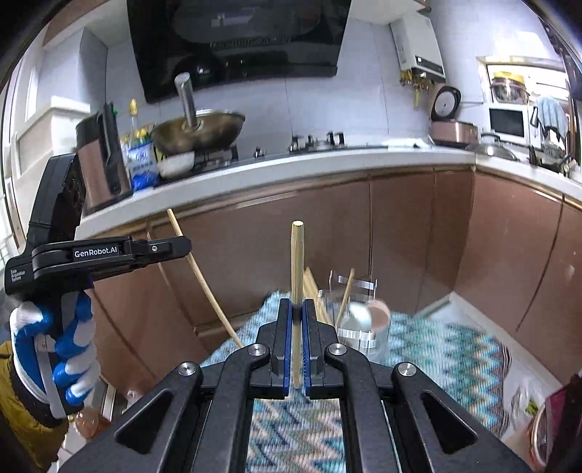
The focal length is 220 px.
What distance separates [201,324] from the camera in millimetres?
571

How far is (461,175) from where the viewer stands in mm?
675

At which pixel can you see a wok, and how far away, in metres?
[198,131], 0.511 metres

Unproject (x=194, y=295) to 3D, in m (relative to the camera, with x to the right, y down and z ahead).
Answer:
(-0.263, 0.123, 0.530)

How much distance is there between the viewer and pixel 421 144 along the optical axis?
27.54 inches

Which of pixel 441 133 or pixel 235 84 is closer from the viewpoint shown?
pixel 235 84

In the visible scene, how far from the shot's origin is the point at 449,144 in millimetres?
988

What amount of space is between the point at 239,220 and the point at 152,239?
0.698 ft

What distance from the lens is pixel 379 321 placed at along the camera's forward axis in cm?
30.8

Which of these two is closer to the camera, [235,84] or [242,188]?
[242,188]

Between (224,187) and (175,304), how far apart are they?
1.081 feet

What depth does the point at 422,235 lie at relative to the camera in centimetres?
71.1

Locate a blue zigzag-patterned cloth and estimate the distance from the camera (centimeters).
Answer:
(447, 349), 33.9 centimeters

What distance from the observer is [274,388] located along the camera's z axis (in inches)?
2.55

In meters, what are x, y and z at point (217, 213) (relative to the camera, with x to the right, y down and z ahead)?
(-0.172, -0.075, 0.469)

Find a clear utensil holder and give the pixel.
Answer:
(358, 317)

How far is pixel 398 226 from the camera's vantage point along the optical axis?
655mm

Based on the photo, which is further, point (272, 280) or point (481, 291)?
point (481, 291)

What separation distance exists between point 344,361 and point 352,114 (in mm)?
1225

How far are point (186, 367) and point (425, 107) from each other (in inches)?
65.70
